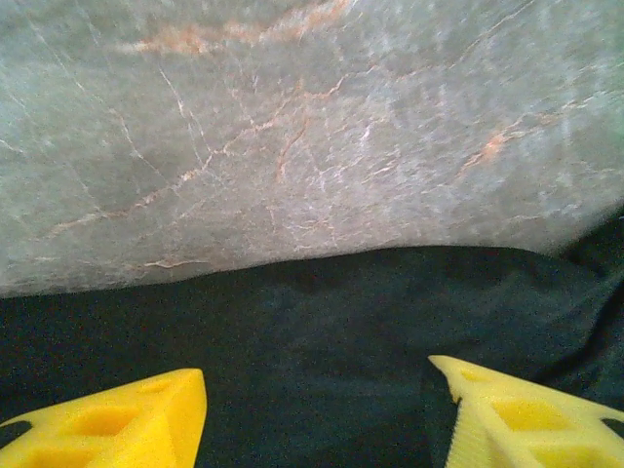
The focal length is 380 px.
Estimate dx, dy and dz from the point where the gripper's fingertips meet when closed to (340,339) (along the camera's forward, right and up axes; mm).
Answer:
(88, 15, -15)

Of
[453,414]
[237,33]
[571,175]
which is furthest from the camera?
[571,175]

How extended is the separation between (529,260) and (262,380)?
0.535 ft

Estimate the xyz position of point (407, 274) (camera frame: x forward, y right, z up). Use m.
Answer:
(0.192, 0.050, -0.020)

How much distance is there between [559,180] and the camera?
0.771 ft

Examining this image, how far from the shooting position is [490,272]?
211 mm

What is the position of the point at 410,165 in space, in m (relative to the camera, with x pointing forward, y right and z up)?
(0.189, 0.051, 0.034)

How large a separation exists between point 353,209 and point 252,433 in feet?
0.365

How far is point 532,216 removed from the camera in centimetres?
23.0

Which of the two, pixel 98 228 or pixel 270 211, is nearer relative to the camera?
pixel 98 228

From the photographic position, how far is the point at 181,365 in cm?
15.6

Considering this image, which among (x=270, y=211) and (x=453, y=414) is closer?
(x=453, y=414)

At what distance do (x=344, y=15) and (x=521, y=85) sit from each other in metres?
0.114

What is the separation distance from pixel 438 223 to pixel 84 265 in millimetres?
163

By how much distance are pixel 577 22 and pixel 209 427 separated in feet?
0.965

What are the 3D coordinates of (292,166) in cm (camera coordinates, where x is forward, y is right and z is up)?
(16.5, -0.6, 3.0)

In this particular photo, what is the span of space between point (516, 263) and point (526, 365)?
2.63 inches

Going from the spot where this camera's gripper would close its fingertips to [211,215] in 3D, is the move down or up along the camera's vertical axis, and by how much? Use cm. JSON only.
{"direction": "up", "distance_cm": 4.2}

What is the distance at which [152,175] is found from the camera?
0.143m

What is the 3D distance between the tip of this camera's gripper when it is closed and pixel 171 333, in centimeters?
8.1

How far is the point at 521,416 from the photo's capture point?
0.232 ft

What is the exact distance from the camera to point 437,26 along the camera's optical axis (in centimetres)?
18.5

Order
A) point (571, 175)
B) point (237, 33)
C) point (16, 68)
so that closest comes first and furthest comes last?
point (16, 68), point (237, 33), point (571, 175)

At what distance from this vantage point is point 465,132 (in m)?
0.201

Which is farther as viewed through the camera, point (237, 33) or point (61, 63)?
point (237, 33)

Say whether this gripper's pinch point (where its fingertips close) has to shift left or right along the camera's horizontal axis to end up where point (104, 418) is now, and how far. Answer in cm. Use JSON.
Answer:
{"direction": "left", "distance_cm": 3.9}

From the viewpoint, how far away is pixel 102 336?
0.142 metres
